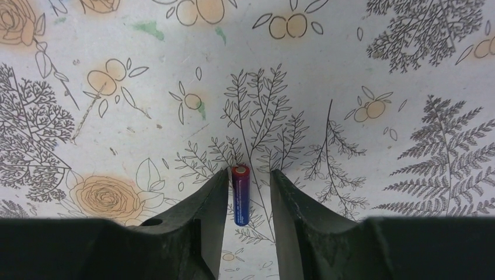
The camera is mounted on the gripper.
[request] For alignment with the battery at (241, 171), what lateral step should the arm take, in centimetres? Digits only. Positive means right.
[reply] -0.4
